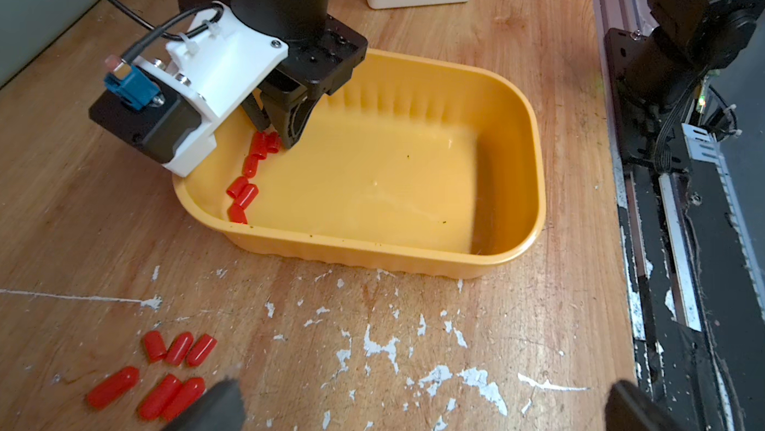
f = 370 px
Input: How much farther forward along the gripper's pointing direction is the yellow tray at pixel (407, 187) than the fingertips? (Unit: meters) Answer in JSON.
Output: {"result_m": 0.225}
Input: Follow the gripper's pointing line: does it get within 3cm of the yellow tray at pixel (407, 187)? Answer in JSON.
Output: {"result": false}
